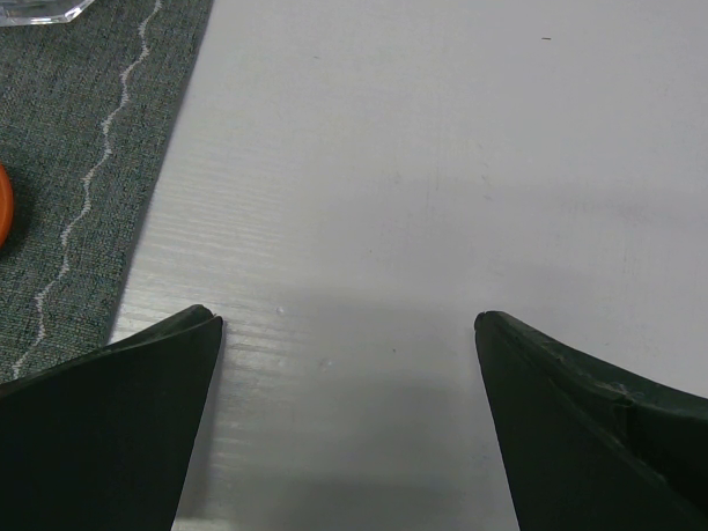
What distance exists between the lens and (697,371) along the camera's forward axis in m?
0.171

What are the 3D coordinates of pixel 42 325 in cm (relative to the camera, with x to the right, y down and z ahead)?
(-10.0, 1.9, 14.4)

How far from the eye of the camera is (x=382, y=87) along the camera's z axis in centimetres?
18.8

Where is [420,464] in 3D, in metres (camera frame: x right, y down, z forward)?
(0.022, 0.065, 0.149)

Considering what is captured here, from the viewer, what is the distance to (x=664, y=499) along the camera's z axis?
0.062 meters

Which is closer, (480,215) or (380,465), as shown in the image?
(380,465)

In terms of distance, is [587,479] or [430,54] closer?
[587,479]

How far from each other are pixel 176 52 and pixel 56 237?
0.086m

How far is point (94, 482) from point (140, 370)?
2.3 centimetres

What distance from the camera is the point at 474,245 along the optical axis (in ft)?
0.569

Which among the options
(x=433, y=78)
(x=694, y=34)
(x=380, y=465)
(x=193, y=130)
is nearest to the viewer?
(x=380, y=465)

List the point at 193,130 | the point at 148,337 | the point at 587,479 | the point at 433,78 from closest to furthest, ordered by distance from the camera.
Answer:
the point at 587,479
the point at 148,337
the point at 193,130
the point at 433,78

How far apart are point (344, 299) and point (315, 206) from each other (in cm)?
3.6

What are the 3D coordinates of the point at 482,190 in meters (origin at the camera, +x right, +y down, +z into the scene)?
(0.051, -0.030, 0.180)

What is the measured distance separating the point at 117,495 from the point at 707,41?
30.0cm

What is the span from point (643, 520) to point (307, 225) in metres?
0.128

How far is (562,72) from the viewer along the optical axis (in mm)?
203

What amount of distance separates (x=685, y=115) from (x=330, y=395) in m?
0.202

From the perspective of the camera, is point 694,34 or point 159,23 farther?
point 694,34

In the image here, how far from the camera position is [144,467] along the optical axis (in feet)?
0.323

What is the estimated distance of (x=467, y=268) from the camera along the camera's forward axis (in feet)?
0.559

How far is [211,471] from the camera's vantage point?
0.460 ft

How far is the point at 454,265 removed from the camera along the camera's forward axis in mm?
170
